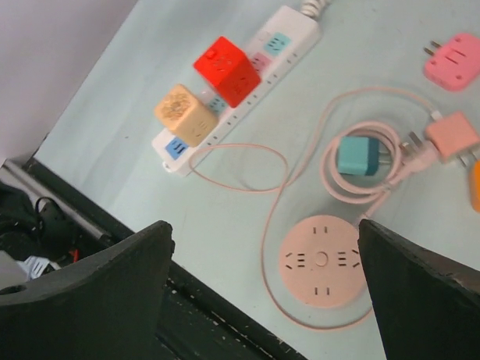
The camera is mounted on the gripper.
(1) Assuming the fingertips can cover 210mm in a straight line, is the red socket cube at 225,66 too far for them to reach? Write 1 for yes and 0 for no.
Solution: 1
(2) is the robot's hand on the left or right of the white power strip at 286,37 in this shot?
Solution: left
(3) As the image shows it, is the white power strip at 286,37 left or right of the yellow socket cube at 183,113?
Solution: right
